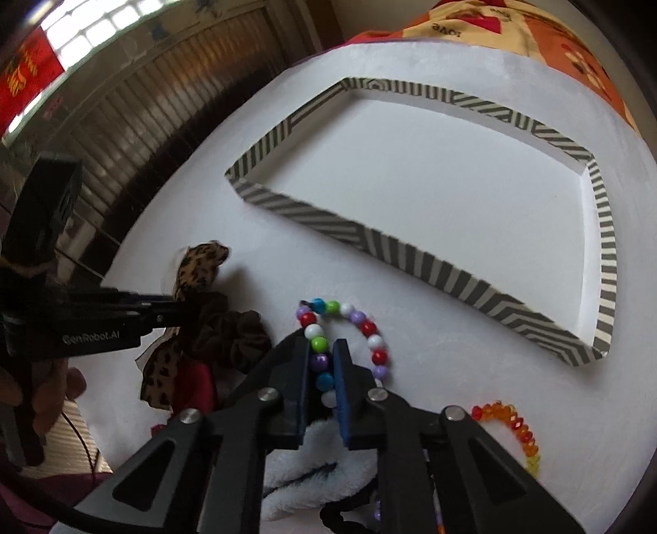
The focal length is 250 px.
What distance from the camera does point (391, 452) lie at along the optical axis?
52mm

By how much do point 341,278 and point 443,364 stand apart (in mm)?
87

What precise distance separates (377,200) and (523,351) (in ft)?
0.505

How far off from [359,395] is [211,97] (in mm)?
582

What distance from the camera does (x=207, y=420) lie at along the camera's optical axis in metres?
0.066

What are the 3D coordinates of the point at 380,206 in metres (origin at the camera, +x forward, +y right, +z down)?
(0.185, 0.049, -0.058)

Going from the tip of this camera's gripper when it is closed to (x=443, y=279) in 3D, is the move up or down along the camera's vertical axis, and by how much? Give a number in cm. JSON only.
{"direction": "up", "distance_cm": 3.7}

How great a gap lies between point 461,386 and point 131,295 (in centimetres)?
21.0

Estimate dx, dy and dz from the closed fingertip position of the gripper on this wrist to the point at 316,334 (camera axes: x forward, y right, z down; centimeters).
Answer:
(0.1, -0.2, -0.8)

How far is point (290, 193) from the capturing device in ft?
0.721

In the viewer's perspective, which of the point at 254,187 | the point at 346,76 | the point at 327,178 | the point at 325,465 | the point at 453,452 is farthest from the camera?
the point at 346,76

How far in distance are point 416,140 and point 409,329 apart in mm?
186

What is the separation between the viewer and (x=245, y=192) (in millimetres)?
215

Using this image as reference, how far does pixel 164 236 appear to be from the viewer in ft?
0.852

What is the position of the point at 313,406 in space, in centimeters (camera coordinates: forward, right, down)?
(11.2, -0.2, 6.1)

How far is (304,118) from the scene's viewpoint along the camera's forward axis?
25.0cm

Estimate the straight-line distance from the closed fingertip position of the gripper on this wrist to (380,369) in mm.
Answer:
37

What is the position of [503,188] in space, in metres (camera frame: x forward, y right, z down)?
(0.160, 0.158, -0.078)

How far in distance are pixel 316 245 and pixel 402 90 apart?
23.6 centimetres

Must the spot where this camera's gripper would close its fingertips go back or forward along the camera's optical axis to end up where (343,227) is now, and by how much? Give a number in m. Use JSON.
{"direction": "forward", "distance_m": 0.029}

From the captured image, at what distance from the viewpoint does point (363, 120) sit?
0.244 meters

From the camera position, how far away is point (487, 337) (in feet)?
0.408

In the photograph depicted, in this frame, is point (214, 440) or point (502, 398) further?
point (502, 398)

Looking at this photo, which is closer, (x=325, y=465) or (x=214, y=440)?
(x=214, y=440)

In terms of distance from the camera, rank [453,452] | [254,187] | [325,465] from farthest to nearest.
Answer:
[254,187] → [325,465] → [453,452]

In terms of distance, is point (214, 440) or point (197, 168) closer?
point (214, 440)

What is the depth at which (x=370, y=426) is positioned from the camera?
67 millimetres
